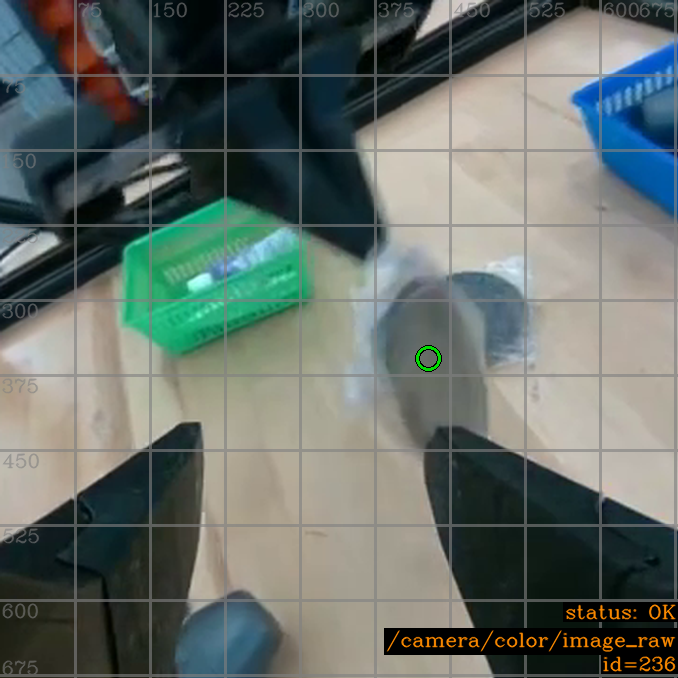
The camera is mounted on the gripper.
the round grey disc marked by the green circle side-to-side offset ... 53 mm right
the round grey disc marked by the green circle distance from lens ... 222 mm
